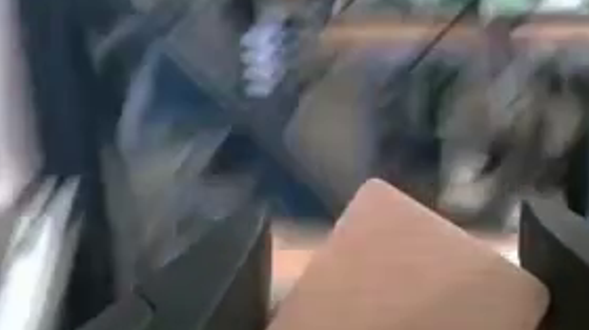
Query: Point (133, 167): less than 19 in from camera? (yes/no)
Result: yes
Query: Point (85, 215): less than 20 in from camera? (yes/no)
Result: yes
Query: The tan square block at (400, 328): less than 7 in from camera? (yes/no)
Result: yes
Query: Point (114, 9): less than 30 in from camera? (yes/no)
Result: yes
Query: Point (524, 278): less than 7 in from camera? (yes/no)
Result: yes
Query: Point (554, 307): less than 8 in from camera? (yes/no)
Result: yes
